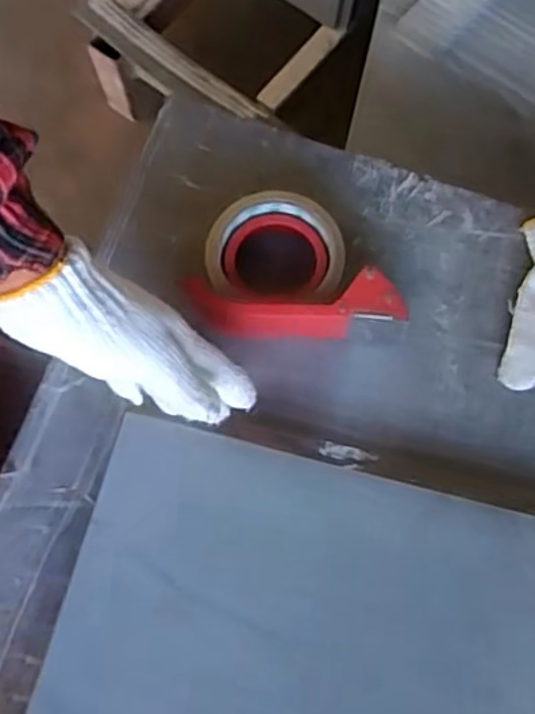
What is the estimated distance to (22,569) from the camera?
51.9cm

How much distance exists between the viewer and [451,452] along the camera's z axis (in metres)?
0.522

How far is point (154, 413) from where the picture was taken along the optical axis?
20.43 inches

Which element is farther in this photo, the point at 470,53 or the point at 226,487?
the point at 470,53

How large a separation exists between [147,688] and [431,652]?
6.80 inches

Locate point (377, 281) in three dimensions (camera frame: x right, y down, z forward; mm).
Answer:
(73, -49, 501)

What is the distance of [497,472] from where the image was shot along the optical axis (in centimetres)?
51.8

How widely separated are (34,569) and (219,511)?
132 mm

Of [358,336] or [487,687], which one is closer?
[487,687]

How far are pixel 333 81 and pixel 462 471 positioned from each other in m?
0.793

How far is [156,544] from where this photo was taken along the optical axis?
1.611ft

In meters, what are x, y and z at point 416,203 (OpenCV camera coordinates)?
(0.115, -0.117, 0.579)

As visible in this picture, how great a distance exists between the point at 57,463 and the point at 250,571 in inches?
6.00

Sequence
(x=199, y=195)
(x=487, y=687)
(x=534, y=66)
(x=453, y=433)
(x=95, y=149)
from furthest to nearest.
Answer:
(x=95, y=149) → (x=534, y=66) → (x=199, y=195) → (x=453, y=433) → (x=487, y=687)

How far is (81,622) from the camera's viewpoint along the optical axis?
1.567 ft

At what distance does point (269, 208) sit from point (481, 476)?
0.775 feet

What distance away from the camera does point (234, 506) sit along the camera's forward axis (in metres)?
0.494

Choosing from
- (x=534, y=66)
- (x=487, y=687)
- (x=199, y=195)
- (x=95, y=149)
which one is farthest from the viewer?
(x=95, y=149)

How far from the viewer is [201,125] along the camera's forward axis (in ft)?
1.964

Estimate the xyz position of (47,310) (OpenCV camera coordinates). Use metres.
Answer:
(-0.102, -0.022, 0.367)

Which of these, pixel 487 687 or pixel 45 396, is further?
pixel 45 396

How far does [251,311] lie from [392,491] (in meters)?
0.148

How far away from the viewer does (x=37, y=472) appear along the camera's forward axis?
52.9 cm
